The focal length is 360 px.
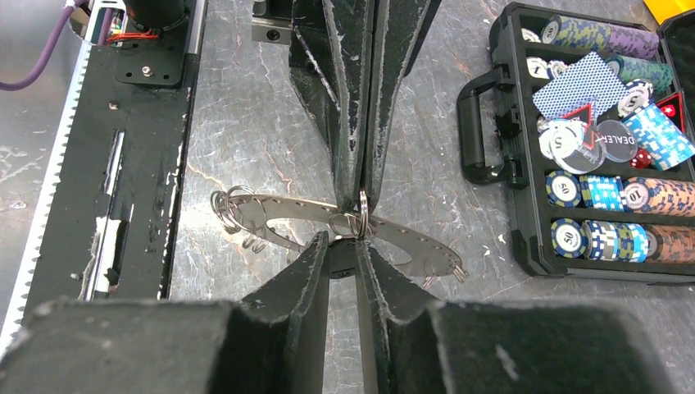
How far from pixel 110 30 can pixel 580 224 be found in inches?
22.70

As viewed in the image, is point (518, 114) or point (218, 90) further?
point (218, 90)

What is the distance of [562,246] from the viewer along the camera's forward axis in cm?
34.9

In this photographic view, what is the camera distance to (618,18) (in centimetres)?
53.6

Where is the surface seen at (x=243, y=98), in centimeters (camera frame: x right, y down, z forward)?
(-11.9, -11.7, 41.3)

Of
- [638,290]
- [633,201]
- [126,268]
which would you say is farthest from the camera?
[638,290]

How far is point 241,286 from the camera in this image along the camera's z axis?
0.35 meters

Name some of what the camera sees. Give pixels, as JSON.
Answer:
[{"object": "key", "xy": [342, 259]}, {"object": "keyring", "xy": [364, 215]}]

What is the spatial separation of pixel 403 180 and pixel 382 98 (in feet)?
0.95

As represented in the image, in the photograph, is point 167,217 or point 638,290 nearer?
point 167,217

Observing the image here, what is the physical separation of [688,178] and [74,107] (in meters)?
0.68

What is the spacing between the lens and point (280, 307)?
0.241 ft

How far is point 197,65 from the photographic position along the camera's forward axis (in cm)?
42.1

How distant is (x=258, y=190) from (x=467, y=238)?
235mm

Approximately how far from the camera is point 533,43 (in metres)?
0.42

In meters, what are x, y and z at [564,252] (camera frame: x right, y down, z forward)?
(0.216, 0.053, 0.348)

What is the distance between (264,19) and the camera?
158 millimetres

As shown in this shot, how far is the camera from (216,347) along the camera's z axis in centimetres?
3.3
